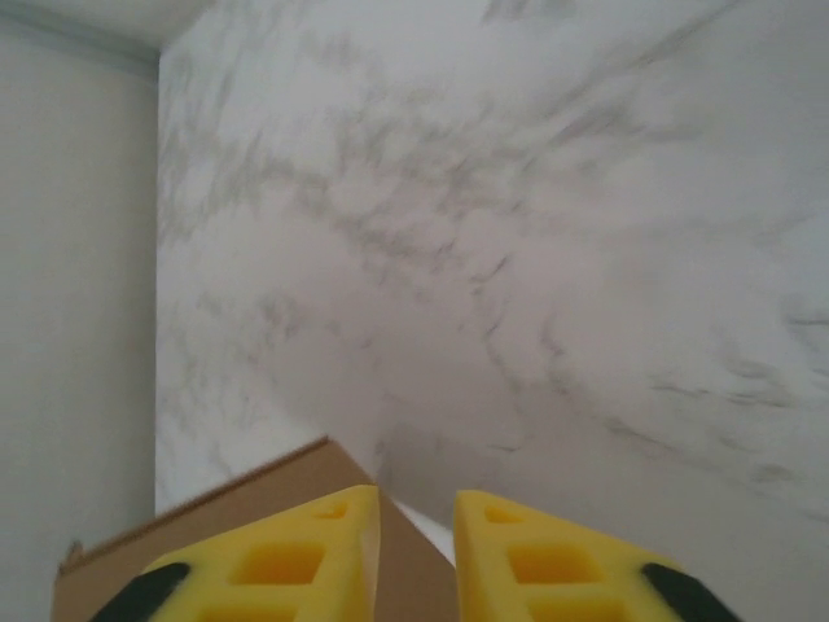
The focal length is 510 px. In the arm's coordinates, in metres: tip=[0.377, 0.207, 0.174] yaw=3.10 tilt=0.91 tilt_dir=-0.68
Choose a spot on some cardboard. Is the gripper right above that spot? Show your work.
Cardboard: pixel (416, 588)
Spot straight below the gripper: (702, 422)
Error right in the picture: about -0.094 m
Error up in the picture: about -0.073 m
Picture right, in the arm's axes = (cos(yaw), sin(yaw)) = (cos(3.10), sin(3.10)) = (-0.999, 0.042)
Picture up, in the arm's axes = (-sin(yaw), cos(yaw)) = (-0.042, -0.999)
Move = error right * picture right + error up * picture up = -0.094 * (-0.999, 0.042) + (-0.073) * (-0.042, -0.999) = (0.097, 0.069) m
Target = tip + move = (0.377, 0.207) + (0.097, 0.069) = (0.474, 0.276) m
Length of the move = sqrt(0.097^2 + 0.069^2) = 0.119 m
Lined up (within 0.02 m)? 0.119 >= 0.02, so no
